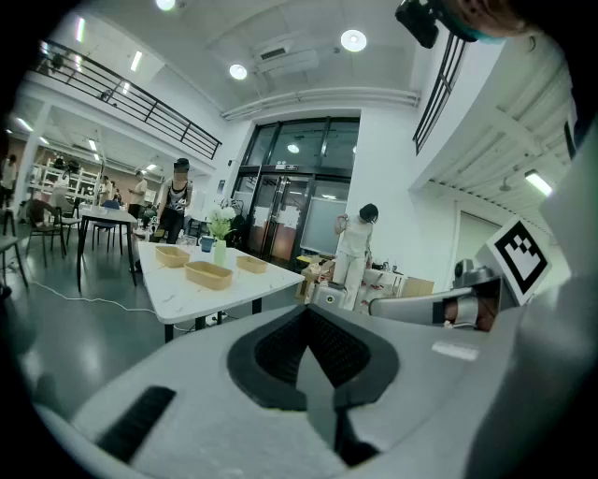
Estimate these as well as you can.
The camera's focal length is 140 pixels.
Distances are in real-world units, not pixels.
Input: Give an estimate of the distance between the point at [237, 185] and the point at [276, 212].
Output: ~1.85 m
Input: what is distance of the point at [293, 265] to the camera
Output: ~3.32 m
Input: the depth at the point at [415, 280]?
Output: ~1.97 m
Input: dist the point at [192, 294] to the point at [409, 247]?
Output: ~3.07 m
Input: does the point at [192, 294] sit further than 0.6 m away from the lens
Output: no
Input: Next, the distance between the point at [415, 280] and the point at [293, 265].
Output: ~2.51 m
